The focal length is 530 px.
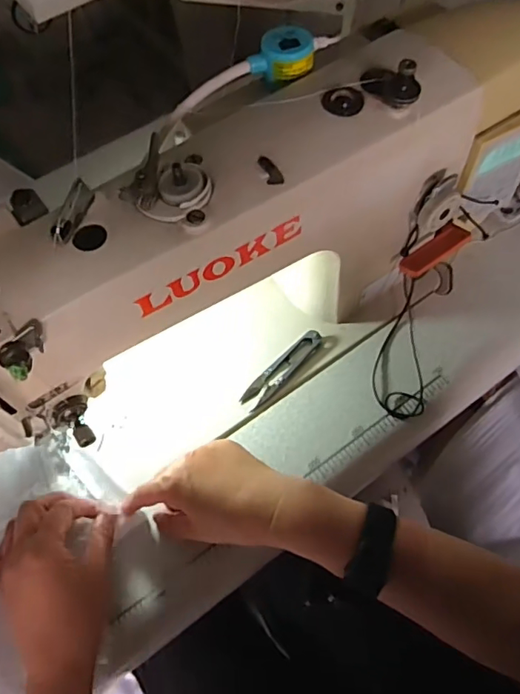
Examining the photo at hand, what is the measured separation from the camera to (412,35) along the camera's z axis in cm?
41.8

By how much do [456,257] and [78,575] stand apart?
0.475m

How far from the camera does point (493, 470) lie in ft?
2.291

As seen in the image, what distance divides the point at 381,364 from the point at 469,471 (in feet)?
0.981

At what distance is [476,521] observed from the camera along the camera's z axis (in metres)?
0.702

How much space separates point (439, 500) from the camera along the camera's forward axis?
735 millimetres

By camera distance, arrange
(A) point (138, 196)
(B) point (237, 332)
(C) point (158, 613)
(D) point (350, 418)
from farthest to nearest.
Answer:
(B) point (237, 332)
(D) point (350, 418)
(C) point (158, 613)
(A) point (138, 196)

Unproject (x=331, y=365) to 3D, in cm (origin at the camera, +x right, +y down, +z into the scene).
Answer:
(7.3, 1.8, 52.2)

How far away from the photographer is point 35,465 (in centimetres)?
48.1

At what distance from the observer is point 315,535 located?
0.382 m

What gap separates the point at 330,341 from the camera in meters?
0.537

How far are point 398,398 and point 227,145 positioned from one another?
28.3cm

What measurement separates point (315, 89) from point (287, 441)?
0.978 feet

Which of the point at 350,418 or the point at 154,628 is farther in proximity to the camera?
the point at 350,418

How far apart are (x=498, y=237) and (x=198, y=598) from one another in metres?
0.483

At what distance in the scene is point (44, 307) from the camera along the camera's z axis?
12.41 inches

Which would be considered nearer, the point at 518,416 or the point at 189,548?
the point at 189,548

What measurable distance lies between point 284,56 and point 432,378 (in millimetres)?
314

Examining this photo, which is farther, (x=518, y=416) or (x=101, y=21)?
(x=101, y=21)

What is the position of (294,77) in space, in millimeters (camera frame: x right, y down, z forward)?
(28, -209, 403)

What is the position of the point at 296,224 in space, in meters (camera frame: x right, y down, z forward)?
(0.027, -0.086, 0.367)

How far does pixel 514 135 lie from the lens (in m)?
0.430

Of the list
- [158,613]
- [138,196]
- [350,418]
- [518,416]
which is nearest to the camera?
[138,196]
